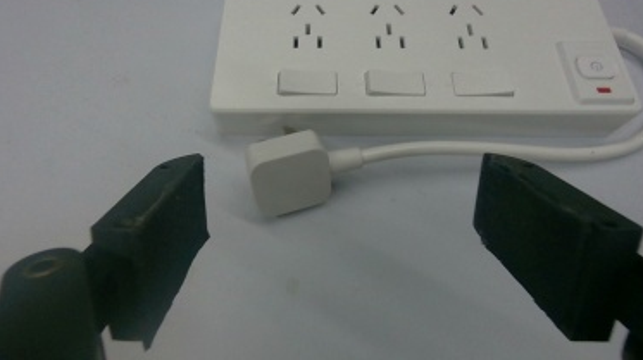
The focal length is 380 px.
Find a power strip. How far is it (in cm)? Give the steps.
Pixel: (411, 54)
Edges: (216, 60), (623, 60)
Span in the image = 623 - 216 = 407 px
Physical span ≈ 20.9 cm
Distance from the camera = focal length × physical span / span in the image = 380 × 20.9 / 407 = 19.5 cm
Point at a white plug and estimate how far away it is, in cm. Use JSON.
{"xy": [287, 171], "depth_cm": 16.4}
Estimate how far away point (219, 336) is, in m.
0.16
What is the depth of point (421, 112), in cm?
18.3
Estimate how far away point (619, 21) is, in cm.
23.4
